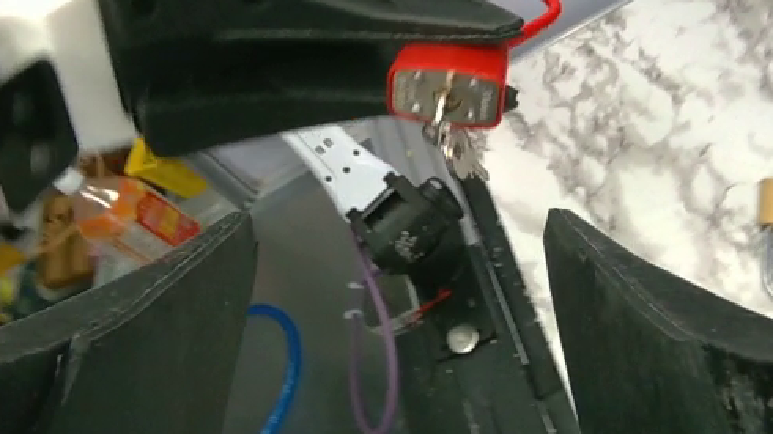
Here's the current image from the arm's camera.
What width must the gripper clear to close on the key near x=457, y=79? approximately 0.033 m
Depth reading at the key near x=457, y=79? approximately 0.173 m
